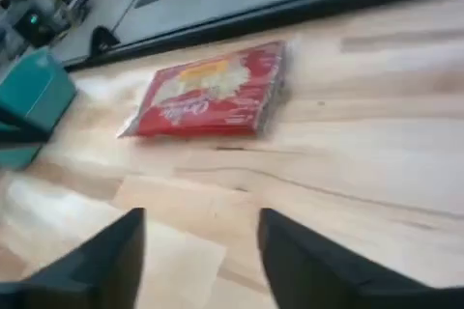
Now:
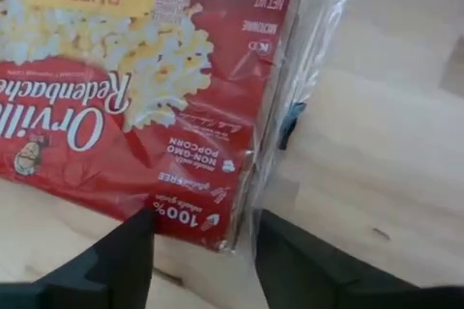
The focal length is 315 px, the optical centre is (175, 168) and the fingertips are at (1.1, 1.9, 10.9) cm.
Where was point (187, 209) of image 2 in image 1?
[239, 117]
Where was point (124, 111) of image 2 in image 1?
[215, 98]
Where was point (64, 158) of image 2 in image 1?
[192, 118]
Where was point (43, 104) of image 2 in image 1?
[185, 105]
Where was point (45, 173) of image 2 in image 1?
[184, 121]
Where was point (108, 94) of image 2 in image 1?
[210, 95]
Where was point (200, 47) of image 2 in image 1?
[245, 72]
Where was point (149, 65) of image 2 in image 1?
[225, 82]
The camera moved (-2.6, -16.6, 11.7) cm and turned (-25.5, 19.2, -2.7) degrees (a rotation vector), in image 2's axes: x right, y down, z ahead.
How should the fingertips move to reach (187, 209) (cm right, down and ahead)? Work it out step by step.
Match in image 1: (239, 117)
Lens distortion: small
With the camera's turn undone = (239, 117) rotated by (25.5, -19.2, 2.7) degrees = (139, -48)
Disparity in y = -48 - 209 = -257 px
Pixels from centre = -48 - 168 = -216 px
Depth = (focal length * move down - pixels from centre * move ahead) / disparity = (315 * (-16.6) - (-216) * 11.7) / (-257) = (-5229 - (-2527.2)) / (-257) = -2701.8 / (-257) = 10.5 cm
Right of the camera = (x - centre x) * depth / focal length = (187 - 175) * 10.5 / 315 = 0.4 cm
Down from the camera = (y - centre y) * depth / focal length = (209 - 168) * 10.5 / 315 = 1.4 cm
From the fingertips = (right, down, depth) - fingertips = (0.4, 1.4, 10.5) - (1.1, 1.9, 10.9) = (-0.7, -0.5, -0.4) cm
Would closing now pinch that exact spot? yes
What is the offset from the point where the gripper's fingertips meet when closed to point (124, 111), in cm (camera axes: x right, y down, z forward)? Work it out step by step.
Match in image 1: (215, 98)
Lens distortion: small
With the camera's turn undone = (215, 98) rotated by (25.5, -19.2, 2.7) degrees = (111, -82)
Disparity in y = -82 - 111 = -193 px
Pixels from centre = -82 - 168 = -250 px
Depth = (focal length * move down - pixels from centre * move ahead) / disparity = (315 * (-16.6) - (-250) * 11.7) / (-193) = (-5229 - (-2925)) / (-193) = -2304 / (-193) = 11.9 cm
Right of the camera = (x - centre x) * depth / focal length = (124 - 175) * 11.9 / 315 = -1.9 cm
Down from the camera = (y - centre y) * depth / focal length = (111 - 168) * 11.9 / 315 = -2.2 cm
From the fingertips = (right, down, depth) - fingertips = (-1.9, -2.2, 11.9) - (1.1, 1.9, 10.9) = (-3.0, -4.1, 1.0) cm
Would closing now pinch that exact spot? no
